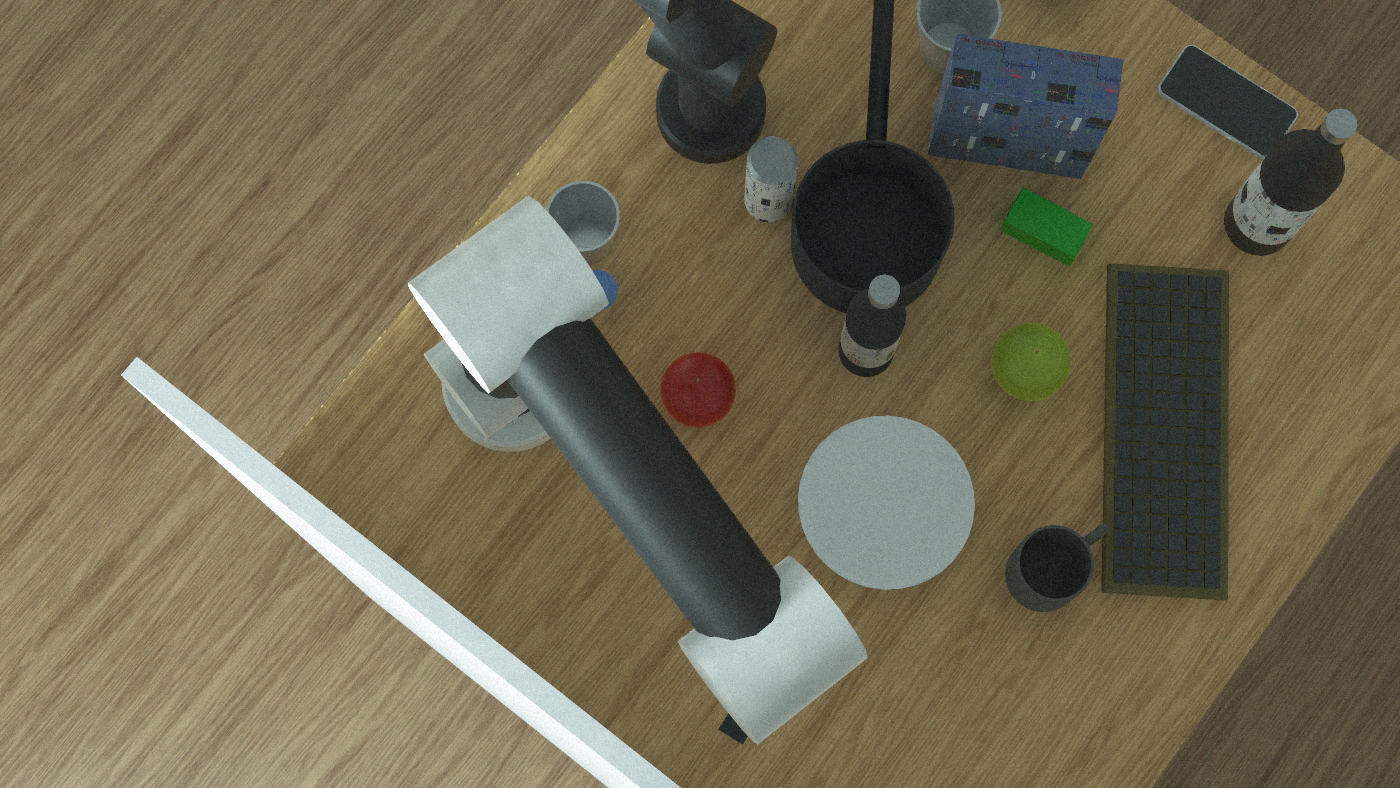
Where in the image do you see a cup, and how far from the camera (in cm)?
(951, 21), 231.4 cm

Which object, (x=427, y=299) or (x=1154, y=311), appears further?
(x=1154, y=311)

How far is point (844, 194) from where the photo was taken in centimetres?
227.0

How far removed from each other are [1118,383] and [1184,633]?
0.272 meters

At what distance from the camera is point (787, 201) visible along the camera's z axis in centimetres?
221.6

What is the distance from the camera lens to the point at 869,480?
7.201 ft

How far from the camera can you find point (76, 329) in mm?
3131

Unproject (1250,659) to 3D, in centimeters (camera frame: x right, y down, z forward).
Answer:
(80.1, 38.6, 301.5)

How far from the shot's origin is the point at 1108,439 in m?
2.195

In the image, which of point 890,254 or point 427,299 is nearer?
point 427,299

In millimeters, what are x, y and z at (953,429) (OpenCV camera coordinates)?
(271, 38, 2212)

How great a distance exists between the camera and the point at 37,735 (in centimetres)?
298.9

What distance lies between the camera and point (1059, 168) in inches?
88.88

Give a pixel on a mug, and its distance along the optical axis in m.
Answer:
[1051,567], 2.173 m

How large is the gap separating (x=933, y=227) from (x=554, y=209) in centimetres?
41.5

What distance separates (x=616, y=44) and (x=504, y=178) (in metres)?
0.279

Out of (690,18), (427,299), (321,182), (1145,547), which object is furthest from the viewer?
(321,182)

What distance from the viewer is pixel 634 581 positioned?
2174 mm

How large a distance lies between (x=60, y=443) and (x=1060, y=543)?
1.621m
